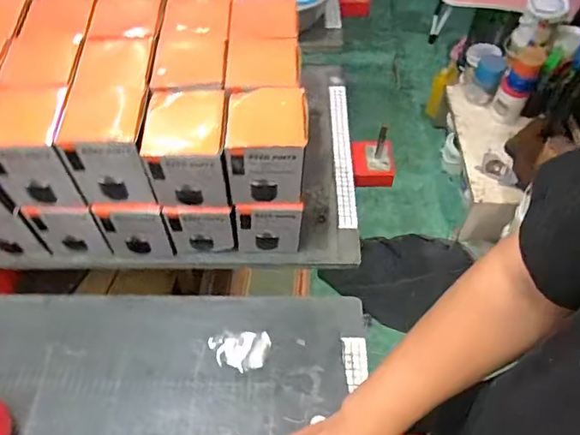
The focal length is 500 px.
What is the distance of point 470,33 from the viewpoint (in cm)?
208.4

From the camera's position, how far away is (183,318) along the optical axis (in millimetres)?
688

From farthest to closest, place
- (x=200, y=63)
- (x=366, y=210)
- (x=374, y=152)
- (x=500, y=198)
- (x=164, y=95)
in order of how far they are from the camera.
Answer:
(x=366, y=210) → (x=500, y=198) → (x=374, y=152) → (x=200, y=63) → (x=164, y=95)

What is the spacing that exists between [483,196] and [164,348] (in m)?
1.18

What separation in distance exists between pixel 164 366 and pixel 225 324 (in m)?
0.10

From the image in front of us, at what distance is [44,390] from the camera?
24.93 inches

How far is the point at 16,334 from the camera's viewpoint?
2.194 ft

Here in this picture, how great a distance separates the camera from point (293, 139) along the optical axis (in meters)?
0.55

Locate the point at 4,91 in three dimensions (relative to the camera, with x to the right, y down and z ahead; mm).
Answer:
(-338, -150, 589)

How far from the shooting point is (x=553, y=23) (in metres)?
1.55

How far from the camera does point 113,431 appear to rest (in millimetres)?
607

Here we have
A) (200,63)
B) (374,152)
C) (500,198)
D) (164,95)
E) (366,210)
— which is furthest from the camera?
(366,210)

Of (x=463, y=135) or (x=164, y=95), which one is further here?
(x=463, y=135)

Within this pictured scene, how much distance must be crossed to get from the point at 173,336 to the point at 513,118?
1.45 metres

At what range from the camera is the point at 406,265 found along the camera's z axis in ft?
5.35

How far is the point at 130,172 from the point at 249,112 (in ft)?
0.52

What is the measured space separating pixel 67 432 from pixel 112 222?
0.27 meters

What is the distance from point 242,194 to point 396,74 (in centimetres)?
178.4

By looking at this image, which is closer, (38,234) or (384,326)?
(38,234)

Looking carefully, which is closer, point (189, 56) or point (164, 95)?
point (164, 95)

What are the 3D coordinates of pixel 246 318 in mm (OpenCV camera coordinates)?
(-60, 140, 685)

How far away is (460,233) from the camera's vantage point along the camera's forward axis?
173.8 centimetres

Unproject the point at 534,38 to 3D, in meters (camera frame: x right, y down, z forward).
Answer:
(0.777, -0.569, 1.579)
